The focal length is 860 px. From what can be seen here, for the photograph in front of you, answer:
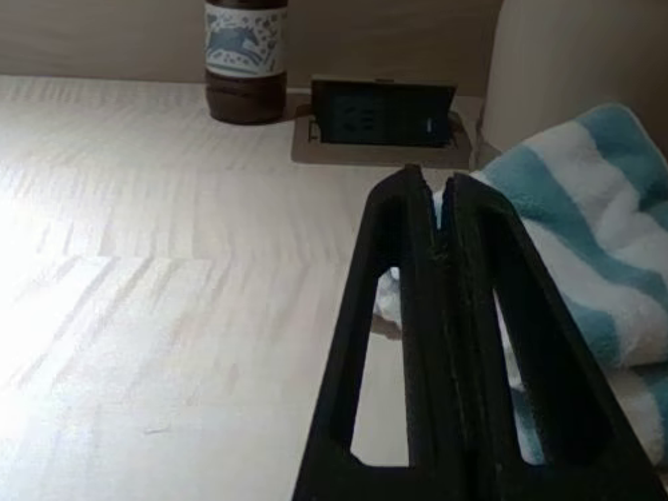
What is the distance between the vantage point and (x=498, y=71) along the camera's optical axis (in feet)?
1.712

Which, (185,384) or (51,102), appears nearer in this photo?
(185,384)

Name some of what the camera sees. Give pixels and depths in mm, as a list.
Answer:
- cloth (653, 289): 367 mm

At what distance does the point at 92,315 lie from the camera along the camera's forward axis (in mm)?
436

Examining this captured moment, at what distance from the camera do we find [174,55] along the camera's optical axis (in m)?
0.766

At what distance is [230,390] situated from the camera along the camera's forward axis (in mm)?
385

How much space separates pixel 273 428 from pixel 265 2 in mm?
384

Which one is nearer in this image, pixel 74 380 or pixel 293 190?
pixel 74 380

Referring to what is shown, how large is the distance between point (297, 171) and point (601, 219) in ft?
0.841

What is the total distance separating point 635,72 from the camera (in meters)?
0.457

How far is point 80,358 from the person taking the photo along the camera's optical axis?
1.329ft

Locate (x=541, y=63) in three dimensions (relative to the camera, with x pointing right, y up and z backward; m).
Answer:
(0.118, 0.106, -0.482)

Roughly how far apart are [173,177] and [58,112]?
0.164 metres

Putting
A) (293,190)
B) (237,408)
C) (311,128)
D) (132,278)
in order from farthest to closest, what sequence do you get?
(311,128)
(293,190)
(132,278)
(237,408)

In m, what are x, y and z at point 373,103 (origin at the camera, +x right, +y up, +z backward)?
(0.031, 0.115, -0.672)

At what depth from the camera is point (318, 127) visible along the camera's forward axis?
0.679 metres

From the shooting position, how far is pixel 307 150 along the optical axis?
64.5cm

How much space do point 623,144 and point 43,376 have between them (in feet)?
0.981
